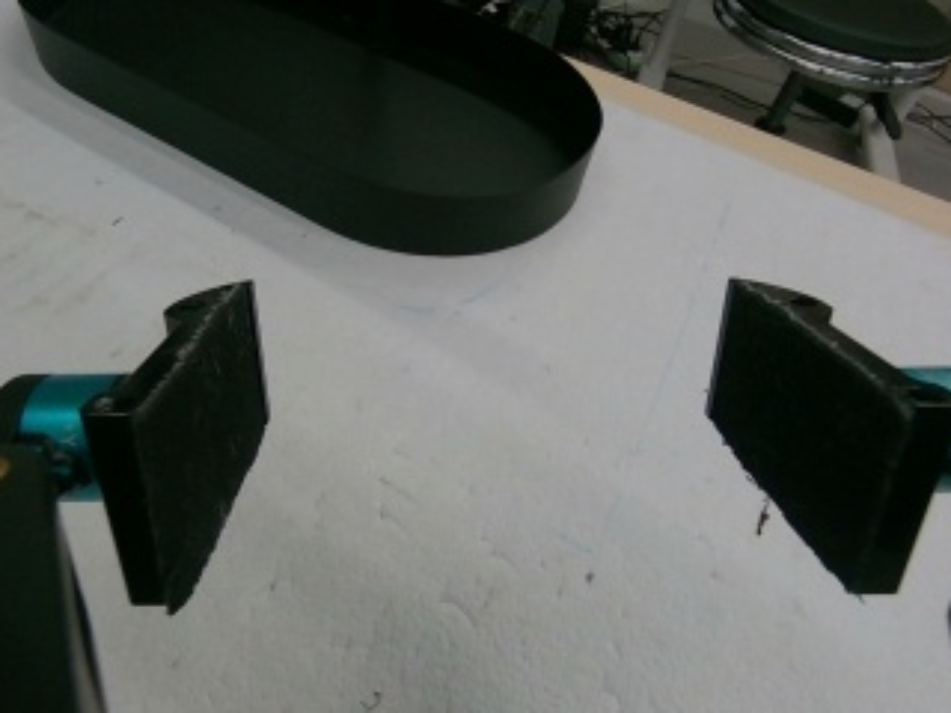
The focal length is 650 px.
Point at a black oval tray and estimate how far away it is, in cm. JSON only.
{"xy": [408, 123], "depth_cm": 31.6}
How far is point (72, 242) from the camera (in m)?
0.237
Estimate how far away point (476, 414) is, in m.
0.211
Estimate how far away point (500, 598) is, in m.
0.173
